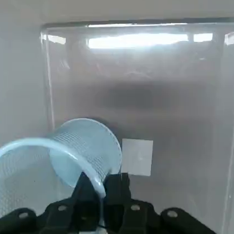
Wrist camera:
Q1. Who's closer to the camera, pixel (194, 158) or pixel (14, 130)?
A1. pixel (14, 130)

Q2. Checking: how far is pixel (197, 233) from my camera right now? Round it. Spell it out.
A2. nine centimetres

Q3. What's the camera depth reading for the white label at (138, 157)? Round it. Spell it out.
A3. twenty-five centimetres

